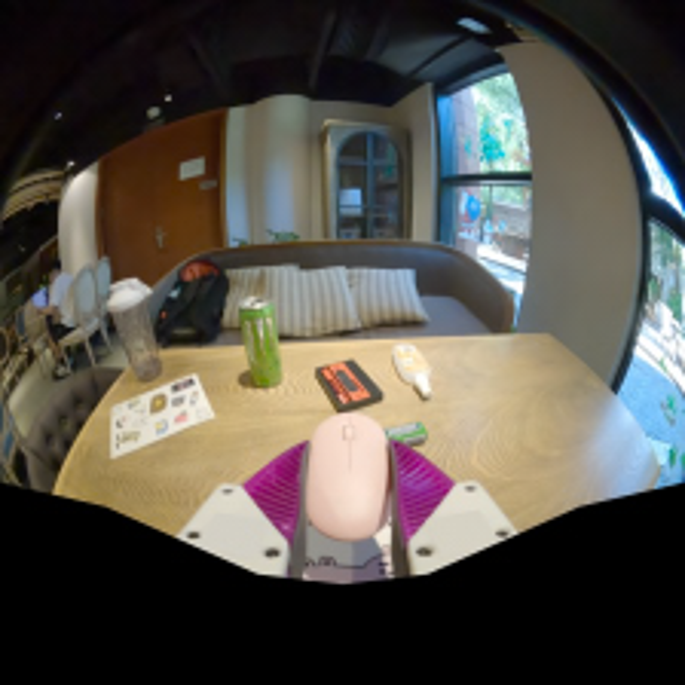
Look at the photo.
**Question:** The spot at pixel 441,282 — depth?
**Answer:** 144.1 centimeters.

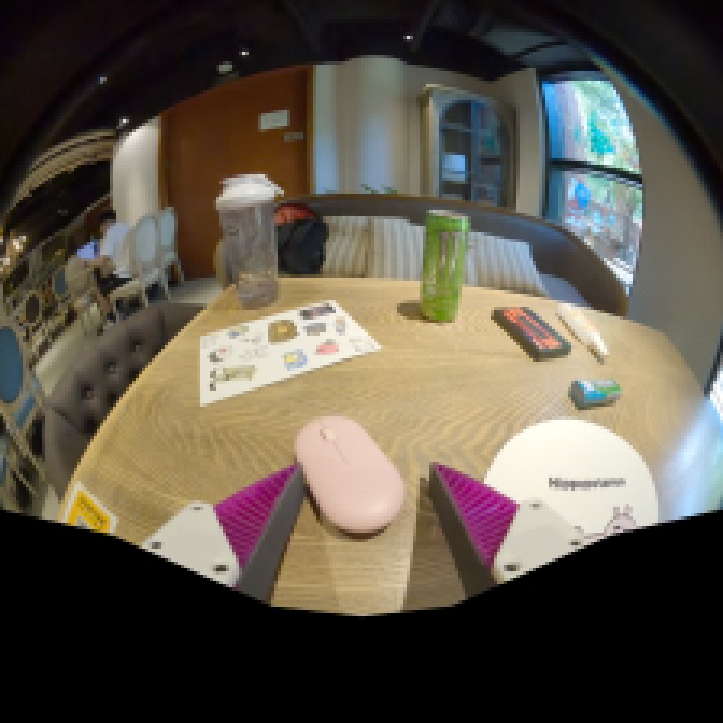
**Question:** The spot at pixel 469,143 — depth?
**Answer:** 177.1 centimeters.

